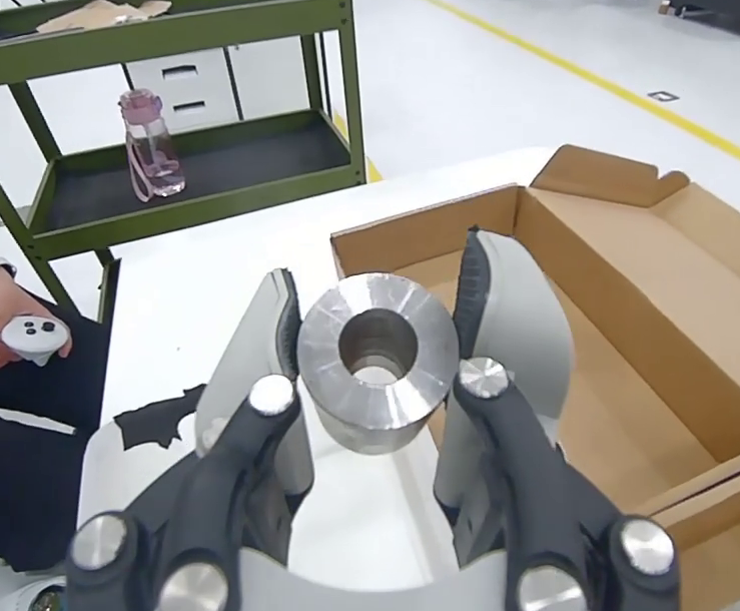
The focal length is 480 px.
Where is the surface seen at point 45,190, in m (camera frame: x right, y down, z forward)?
(-0.678, -0.238, 0.994)

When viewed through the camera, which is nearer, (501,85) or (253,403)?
(253,403)

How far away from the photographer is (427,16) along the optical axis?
3.301 meters

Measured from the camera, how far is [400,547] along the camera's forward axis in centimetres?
32.8

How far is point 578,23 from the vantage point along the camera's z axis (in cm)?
292.5

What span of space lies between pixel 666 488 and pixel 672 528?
0.260 feet

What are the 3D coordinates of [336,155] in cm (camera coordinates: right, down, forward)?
(-8.1, -33.7, 106.6)

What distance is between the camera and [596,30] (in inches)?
110.42

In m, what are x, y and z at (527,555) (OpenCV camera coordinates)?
(0.020, 0.033, 0.063)

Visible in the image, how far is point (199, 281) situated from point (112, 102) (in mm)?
2416

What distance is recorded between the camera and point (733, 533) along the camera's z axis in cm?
29.6

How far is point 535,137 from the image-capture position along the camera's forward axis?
1869mm

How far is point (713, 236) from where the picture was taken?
1.631 ft

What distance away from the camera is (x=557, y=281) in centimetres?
46.9

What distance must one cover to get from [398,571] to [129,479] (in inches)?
7.28

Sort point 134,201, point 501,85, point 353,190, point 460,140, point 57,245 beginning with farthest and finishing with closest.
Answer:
point 501,85 > point 460,140 > point 134,201 > point 57,245 > point 353,190

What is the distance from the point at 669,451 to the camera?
0.339m

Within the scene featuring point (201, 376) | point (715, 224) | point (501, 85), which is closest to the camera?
point (201, 376)

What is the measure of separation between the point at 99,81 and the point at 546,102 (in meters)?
2.447

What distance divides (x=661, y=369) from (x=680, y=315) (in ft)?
0.147

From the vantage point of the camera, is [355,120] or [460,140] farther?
[460,140]

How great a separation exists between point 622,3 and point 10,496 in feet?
14.149

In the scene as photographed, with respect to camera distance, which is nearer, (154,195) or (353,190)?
(353,190)
